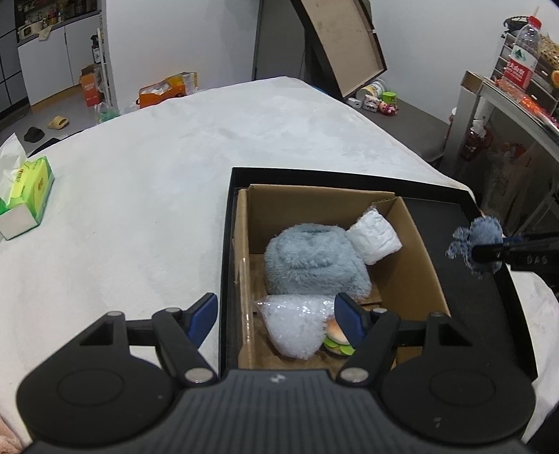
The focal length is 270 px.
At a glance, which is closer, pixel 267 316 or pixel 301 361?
pixel 267 316

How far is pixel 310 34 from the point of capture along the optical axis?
59.0 centimetres

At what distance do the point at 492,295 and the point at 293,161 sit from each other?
0.399 metres

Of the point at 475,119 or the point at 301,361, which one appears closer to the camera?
the point at 301,361

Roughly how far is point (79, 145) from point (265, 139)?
0.408 meters

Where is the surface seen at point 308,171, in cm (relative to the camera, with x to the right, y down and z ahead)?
(4.0, -7.6, 36.1)

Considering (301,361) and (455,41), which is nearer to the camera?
(301,361)

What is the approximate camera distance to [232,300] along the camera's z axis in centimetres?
24.8

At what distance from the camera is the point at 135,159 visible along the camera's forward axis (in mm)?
409

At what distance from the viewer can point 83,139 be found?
445 mm

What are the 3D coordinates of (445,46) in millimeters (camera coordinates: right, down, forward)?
(600, -658, 648)

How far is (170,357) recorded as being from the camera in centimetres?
6.4

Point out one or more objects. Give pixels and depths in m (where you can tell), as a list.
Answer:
- cardboard box (419, 243): 0.212 m
- white fleece-covered table (166, 196): 0.357 m
- black tray (458, 211): 0.406 m
- green tissue box (23, 196)
- white padded roll (374, 237): 0.226 m
- burger toy (337, 341): 0.206 m

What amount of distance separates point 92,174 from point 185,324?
42.9 cm

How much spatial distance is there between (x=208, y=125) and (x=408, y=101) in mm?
831

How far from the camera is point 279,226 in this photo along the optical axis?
0.852 feet

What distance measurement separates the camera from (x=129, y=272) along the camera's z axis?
0.885 ft

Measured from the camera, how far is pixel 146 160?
410mm
